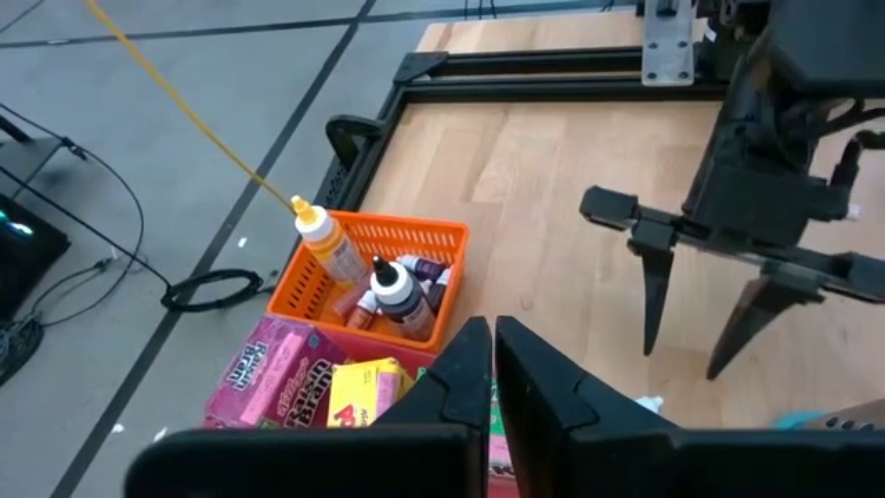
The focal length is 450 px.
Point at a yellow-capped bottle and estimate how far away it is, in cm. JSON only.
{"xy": [327, 241], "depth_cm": 36.5}
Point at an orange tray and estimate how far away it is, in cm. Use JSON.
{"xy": [385, 235], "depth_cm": 40.9}
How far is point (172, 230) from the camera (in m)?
1.82
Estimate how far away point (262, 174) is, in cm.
187.6
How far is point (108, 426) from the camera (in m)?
1.38
